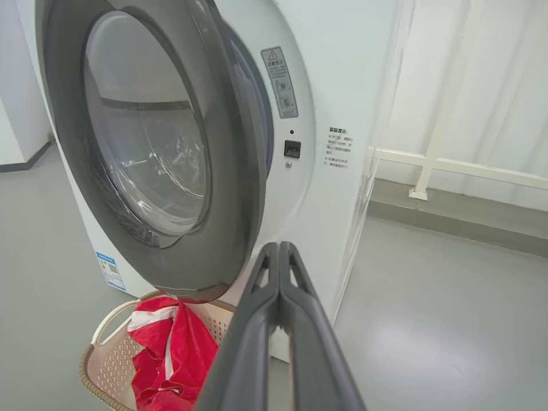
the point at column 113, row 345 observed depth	485 mm
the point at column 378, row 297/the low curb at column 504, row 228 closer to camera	the point at column 378, row 297
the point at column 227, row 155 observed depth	240 mm
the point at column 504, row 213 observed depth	1084 mm
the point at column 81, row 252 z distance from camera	875 mm
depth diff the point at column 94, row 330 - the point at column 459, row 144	-431 mm
